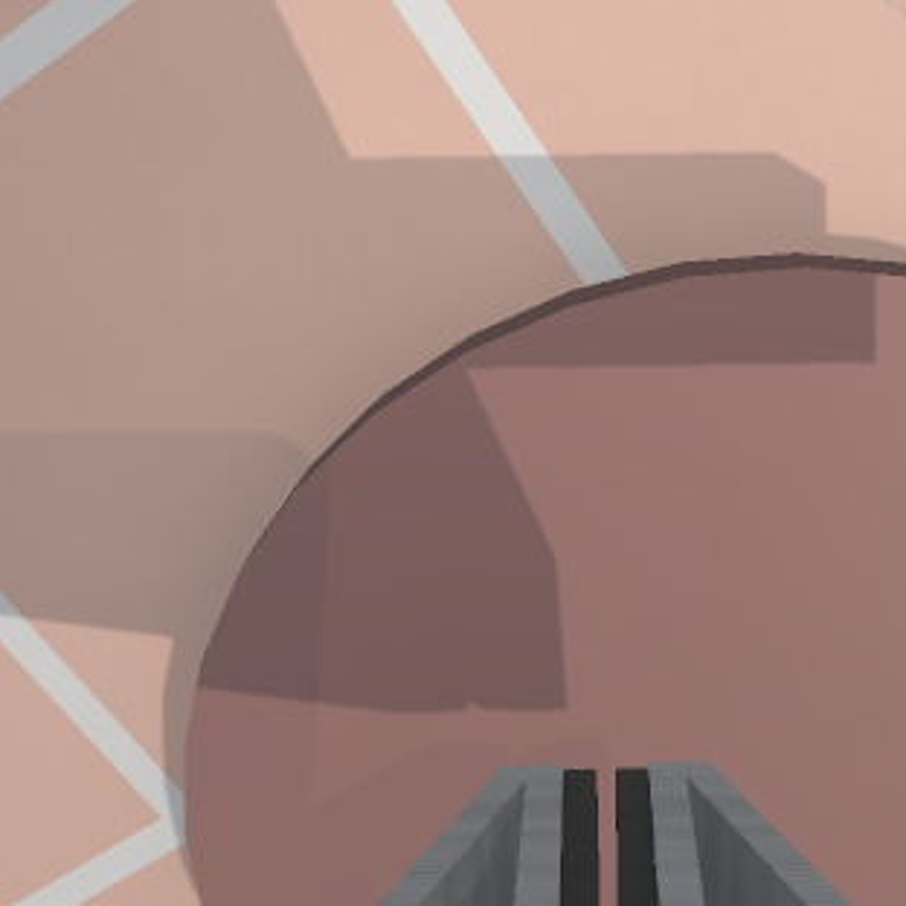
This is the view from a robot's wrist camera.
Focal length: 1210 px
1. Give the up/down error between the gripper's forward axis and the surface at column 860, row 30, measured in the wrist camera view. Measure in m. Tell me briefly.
Just 0.05 metres up.
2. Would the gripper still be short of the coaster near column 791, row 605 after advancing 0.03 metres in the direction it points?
no
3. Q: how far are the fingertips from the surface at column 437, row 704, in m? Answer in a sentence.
The surface at column 437, row 704 is 0.02 metres away.
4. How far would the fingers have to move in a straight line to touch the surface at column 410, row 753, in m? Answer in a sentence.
The fingertips are 0.02 metres from the surface at column 410, row 753.
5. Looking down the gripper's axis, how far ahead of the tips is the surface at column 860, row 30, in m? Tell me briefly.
Still 0.02 metres.
